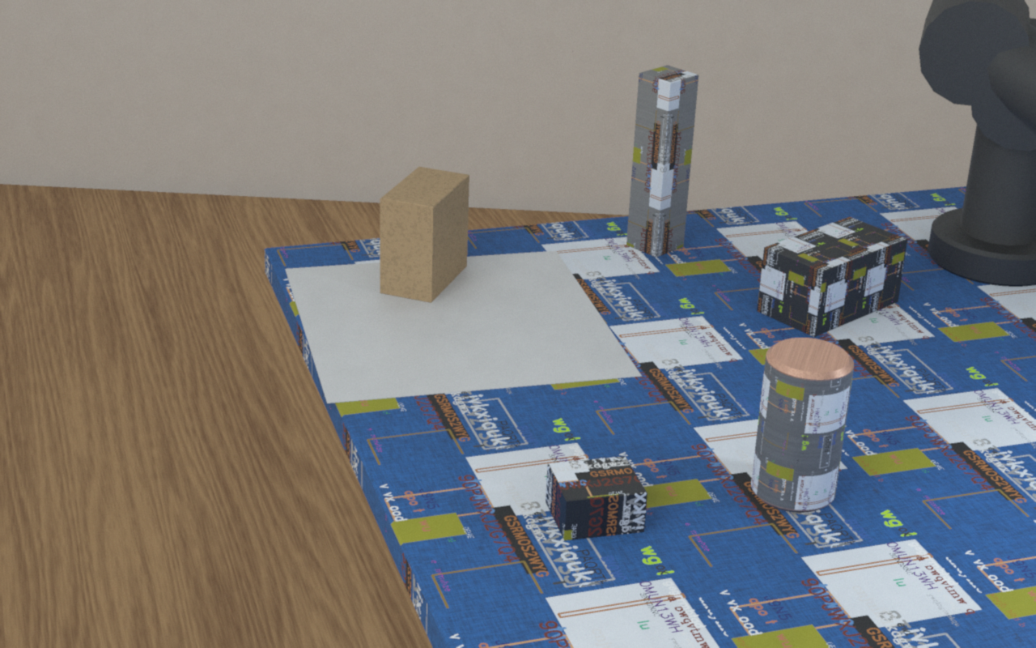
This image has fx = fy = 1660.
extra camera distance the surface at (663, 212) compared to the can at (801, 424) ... 45 cm
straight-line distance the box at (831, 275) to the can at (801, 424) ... 33 cm
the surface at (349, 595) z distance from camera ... 254 cm
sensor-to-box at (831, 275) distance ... 154 cm
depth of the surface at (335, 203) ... 399 cm
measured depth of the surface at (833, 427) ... 125 cm
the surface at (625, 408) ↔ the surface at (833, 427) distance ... 22 cm
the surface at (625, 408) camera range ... 142 cm
